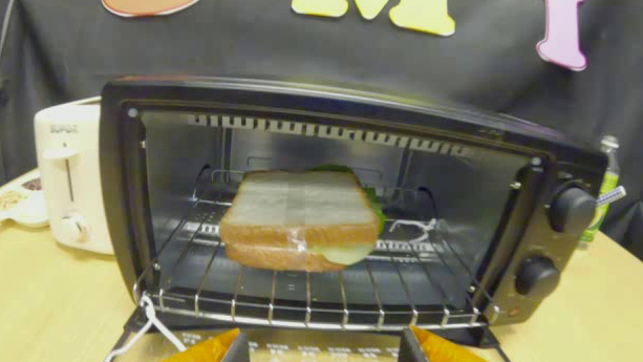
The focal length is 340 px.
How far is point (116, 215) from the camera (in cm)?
17.1
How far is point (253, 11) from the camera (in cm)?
52.2
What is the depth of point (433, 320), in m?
0.221
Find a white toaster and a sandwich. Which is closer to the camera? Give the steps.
White toaster: pixel (71, 178), depth: about 22.7 cm
Sandwich: pixel (298, 220), depth: about 19.8 cm
Depths: 19.8 < 22.7
Closer: sandwich
